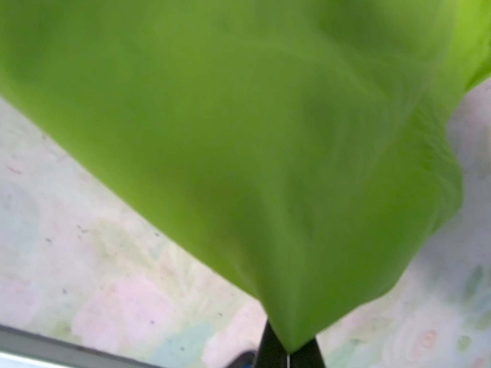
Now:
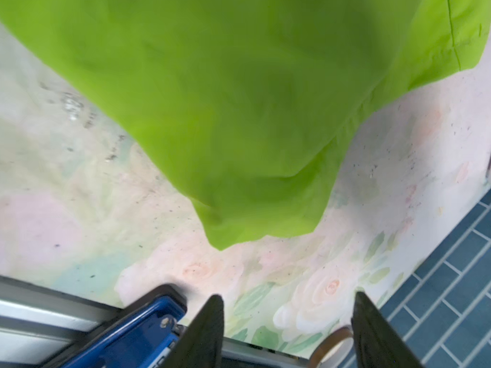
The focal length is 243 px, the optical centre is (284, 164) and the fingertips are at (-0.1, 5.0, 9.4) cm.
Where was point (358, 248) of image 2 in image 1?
[451, 288]
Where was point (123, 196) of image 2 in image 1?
[201, 269]
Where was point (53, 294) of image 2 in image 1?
out of view
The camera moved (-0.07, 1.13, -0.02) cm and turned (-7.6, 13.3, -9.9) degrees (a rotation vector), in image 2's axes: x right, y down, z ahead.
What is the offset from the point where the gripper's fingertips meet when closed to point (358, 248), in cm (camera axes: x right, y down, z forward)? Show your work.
In image 1: (451, 288)
Lens distortion: small
With the camera's turn undone = (451, 288) rotated by (7.6, -13.3, 9.9) degrees = (355, 257)
Parallax in y = 257 - 248 = 9 px, too small to triangulate
Depth by eye ~ 31.2 cm
Right of the camera ~ 9.5 cm
Down from the camera ~ 10.0 cm
Offset = (right, down, depth) - fingertips = (9.5, 10.0, 31.2) - (-0.1, 5.0, 9.4) = (9.6, 5.0, 21.8) cm
Between the fingers? no
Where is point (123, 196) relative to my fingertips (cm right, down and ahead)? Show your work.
In image 1: (201, 269)
Lens distortion: small, but non-square pixels can throw off triangulation
Depth by eye ~ 14.0 cm
Right of the camera = (x - centre x) * depth / focal length = (123 - 284) * 14.0 / 243 = -9.3 cm
Down from the camera = (y - centre y) * depth / focal length = (196 - 164) * 14.0 / 243 = 1.8 cm
Offset = (right, down, depth) - fingertips = (-9.3, 1.8, 14.0) - (-0.1, 5.0, 9.4) = (-9.2, -3.2, 4.6) cm
Between the fingers? no
